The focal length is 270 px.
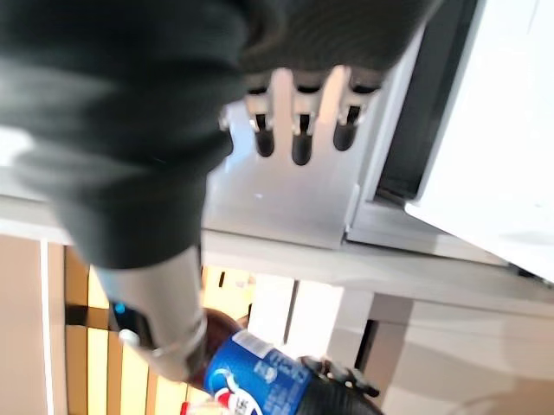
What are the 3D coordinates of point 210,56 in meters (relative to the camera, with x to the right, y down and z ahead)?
(-0.010, -0.032, 0.053)

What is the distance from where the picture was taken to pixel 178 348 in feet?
0.533

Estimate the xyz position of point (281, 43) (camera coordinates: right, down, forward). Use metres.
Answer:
(0.004, -0.043, 0.066)

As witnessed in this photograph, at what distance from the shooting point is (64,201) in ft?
0.218

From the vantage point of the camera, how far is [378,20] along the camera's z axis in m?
0.065

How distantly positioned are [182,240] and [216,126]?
1.55 inches

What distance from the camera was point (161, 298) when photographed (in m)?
0.117

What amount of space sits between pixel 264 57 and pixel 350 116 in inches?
4.75

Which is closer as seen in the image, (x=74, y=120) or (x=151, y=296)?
(x=74, y=120)

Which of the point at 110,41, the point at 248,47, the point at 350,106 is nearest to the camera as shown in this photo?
the point at 110,41

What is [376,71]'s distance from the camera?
0.083m

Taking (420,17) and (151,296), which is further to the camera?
(151,296)

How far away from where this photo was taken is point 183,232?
0.277 ft

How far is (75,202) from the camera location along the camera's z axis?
66 mm

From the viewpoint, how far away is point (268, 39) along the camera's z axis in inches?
2.49

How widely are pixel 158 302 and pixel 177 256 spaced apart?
37mm

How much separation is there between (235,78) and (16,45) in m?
0.038
